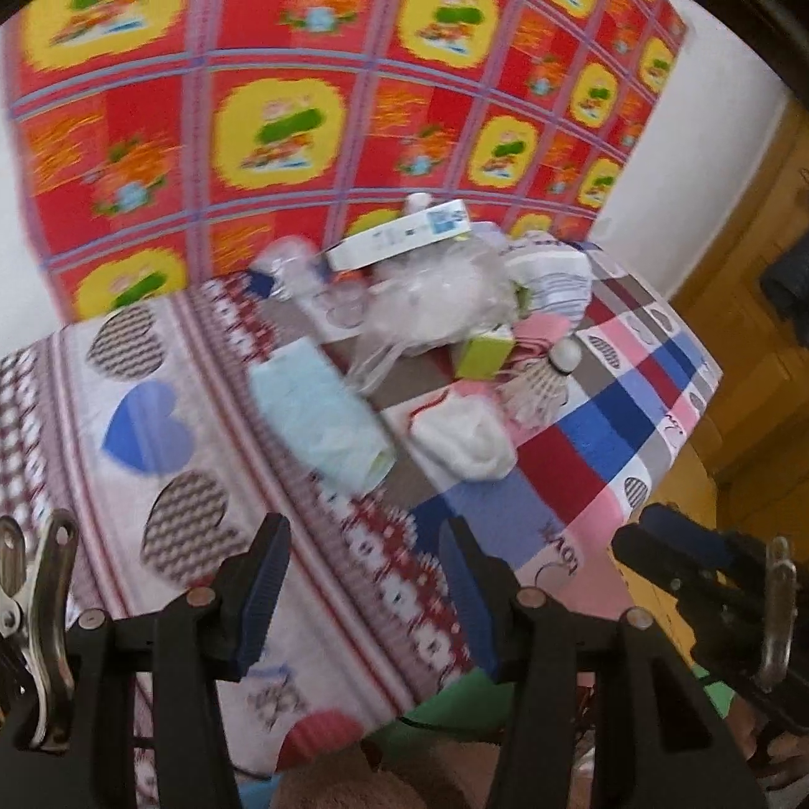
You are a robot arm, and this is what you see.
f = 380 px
To bring the white crumpled wad to the light blue packet, is the motion to the right or to the left in the image?
Left.
Say whether the white crumpled wad appears up or down from the white carton @ (403, 234) in the image.
Down.
hey, in this photo is the white carton @ (403, 234) on the left or right side of the folded striped cloth @ (552, 274)?
Left.
Which way, left or right, should the light blue packet be dragged across the image to reach the green box @ (484, 355)?
Right.
With respect to the light blue packet, is the shuttlecock on the right or the left as seen in the photo?
Right.
Does the light blue packet measure less than 8 cm in width? True or false?
True.
can you tell me if the folded striped cloth @ (552, 274) is down or up from the white crumpled wad in the picture?
Up.
